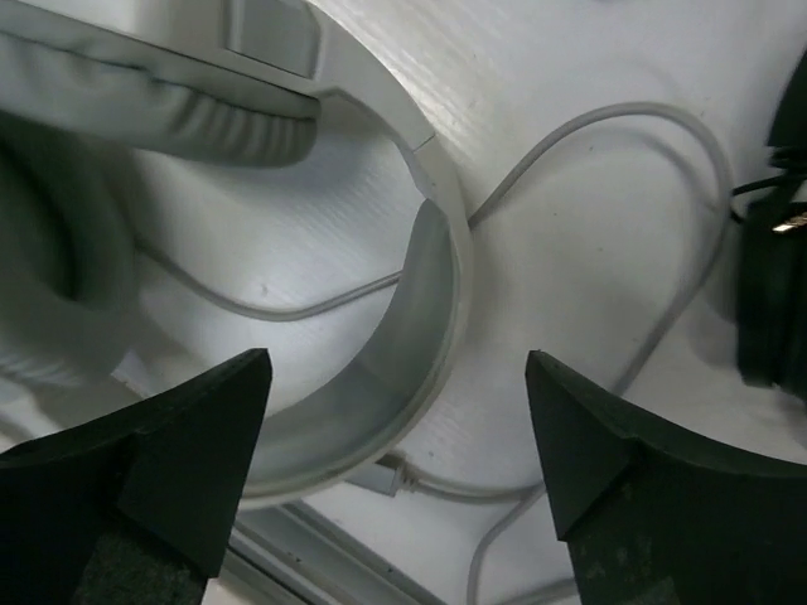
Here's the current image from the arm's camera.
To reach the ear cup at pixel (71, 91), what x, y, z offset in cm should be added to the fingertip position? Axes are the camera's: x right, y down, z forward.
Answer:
(-6.5, -6.2, -4.8)
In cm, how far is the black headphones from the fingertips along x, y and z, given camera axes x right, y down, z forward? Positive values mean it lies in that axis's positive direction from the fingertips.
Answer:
(10.8, -2.5, -1.0)
